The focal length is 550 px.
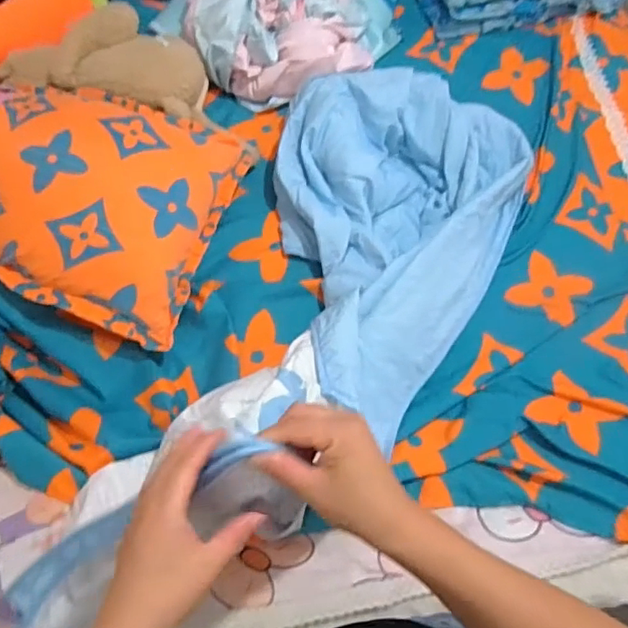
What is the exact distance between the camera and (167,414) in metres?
0.93

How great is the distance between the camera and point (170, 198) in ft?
3.06

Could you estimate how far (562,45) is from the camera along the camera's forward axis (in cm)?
139.5

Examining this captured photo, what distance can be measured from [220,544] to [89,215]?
67.3 cm

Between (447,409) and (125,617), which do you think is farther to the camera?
(447,409)

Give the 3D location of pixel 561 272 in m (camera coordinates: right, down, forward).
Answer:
(0.496, -0.083, 1.124)

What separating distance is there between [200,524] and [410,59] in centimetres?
126.3

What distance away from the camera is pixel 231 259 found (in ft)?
3.57

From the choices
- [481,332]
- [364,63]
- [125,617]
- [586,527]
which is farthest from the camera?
[364,63]

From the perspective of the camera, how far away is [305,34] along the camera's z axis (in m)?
1.17

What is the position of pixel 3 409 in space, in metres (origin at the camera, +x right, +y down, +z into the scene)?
(-0.516, 0.159, 0.897)

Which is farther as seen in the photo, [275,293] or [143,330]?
[275,293]

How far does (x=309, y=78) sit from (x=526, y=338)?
70.5 centimetres

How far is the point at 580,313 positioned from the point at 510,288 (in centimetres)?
14.0

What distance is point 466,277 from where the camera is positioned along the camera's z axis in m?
1.03

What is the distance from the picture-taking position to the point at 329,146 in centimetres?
110.6

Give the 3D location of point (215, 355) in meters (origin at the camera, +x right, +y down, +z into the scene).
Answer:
(-0.182, 0.076, 1.012)

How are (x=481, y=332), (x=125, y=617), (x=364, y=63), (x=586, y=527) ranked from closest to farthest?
(x=125, y=617), (x=586, y=527), (x=481, y=332), (x=364, y=63)

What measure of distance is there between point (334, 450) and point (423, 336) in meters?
0.63

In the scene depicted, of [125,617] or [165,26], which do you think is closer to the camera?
[125,617]

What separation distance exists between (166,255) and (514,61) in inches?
39.10

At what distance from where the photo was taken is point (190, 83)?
1092 mm

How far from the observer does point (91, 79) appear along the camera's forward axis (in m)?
1.04
